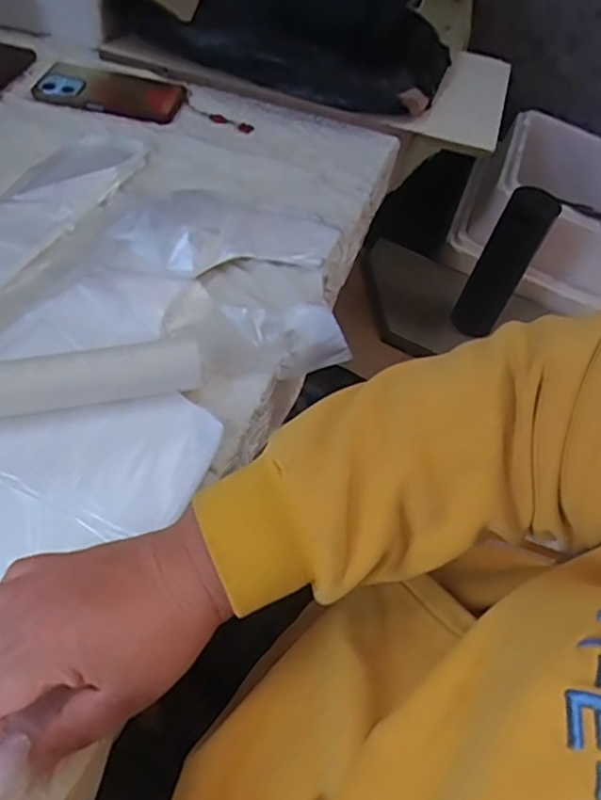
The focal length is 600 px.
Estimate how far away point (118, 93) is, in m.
0.66
